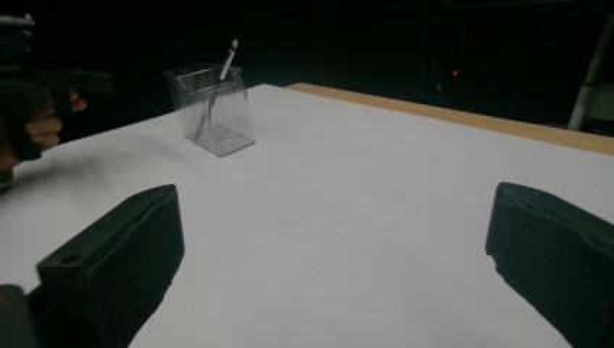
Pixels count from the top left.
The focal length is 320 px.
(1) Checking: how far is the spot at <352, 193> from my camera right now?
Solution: 311 mm
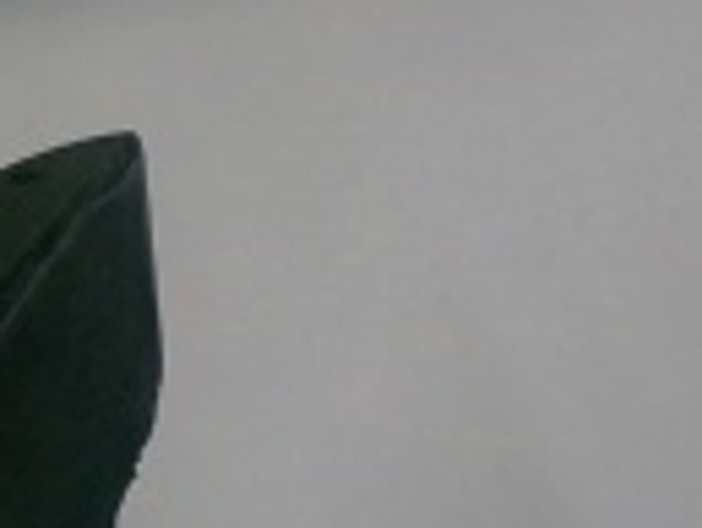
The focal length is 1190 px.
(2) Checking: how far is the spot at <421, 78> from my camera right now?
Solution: 288 mm
